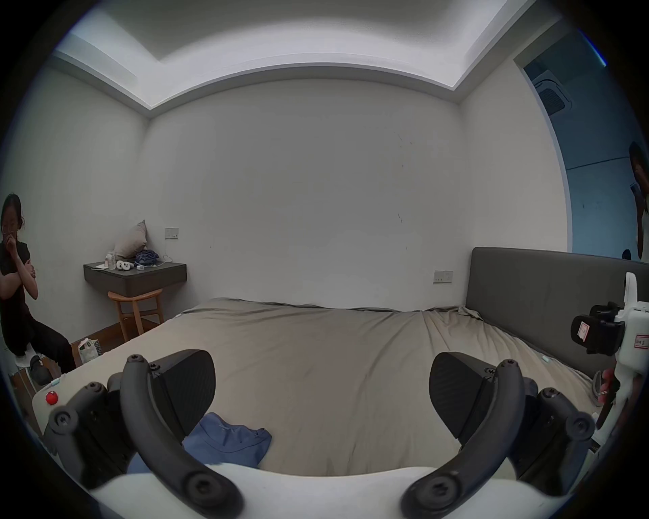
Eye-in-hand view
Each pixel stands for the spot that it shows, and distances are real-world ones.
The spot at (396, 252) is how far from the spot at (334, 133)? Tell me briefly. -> I get 95.3 cm.
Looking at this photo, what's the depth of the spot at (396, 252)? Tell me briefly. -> Maybe 126.5 cm.
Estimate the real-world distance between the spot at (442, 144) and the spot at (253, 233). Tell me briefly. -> About 162.0 cm.
